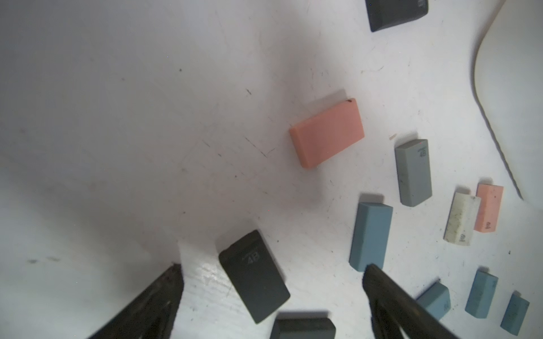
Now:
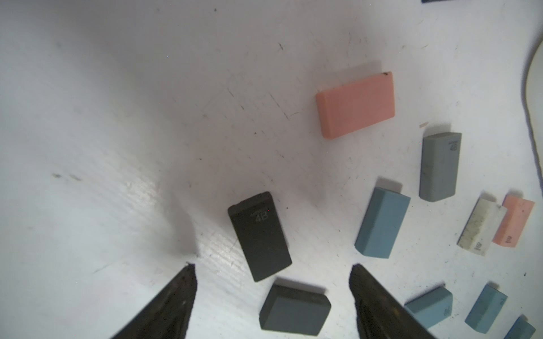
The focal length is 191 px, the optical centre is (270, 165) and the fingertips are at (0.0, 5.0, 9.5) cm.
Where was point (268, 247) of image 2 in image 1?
[264, 286]
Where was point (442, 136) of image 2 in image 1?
[411, 145]
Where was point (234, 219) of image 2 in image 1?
[226, 266]
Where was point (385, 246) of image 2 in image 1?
[377, 257]
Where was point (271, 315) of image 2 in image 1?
out of view
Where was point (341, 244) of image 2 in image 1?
[336, 264]
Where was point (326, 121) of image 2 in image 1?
[302, 153]
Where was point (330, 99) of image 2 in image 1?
[302, 132]
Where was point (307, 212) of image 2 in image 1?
[298, 241]
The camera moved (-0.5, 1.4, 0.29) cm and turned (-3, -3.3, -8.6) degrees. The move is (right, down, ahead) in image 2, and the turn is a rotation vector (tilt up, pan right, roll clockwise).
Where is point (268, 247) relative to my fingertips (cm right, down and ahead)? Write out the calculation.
Match in image 1: (264, 286)
Lens distortion: small, but non-square pixels can throw off triangulation
Depth by eye ≈ 10.9 cm
Right of the camera ≈ -0.1 cm
Down from the camera ≈ 4.4 cm
From the fingertips = (right, down, depth) - fingertips = (-0.1, 4.4, 10.9) - (0.0, 5.0, 9.5) = (-0.1, -0.6, 1.4) cm
Between the fingers? no
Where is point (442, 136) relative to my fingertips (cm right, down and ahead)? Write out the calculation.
Match in image 1: (411, 145)
Lens distortion: small
Corrected for the turn = (411, 145) rotated by (3, 3.3, 8.6) degrees = (432, 157)
Parallax in y = 157 - 136 = 21 px
Pixels from centre = 157 - 165 = -8 px
Depth = (focal length * move down - pixels from centre * move ahead) / parallax = (191 * 1.4 - (-8) * 0.29) / 21 = (267.4 - (-2.32)) / 21 = 269.72 / 21 = 12.8 cm
Right of the camera ≈ 11.6 cm
Down from the camera ≈ -1.8 cm
From the fingertips = (right, down, depth) - fingertips = (11.6, -1.8, 12.8) - (0.0, 5.0, 9.5) = (11.6, -6.8, 3.3) cm
Between the fingers? no
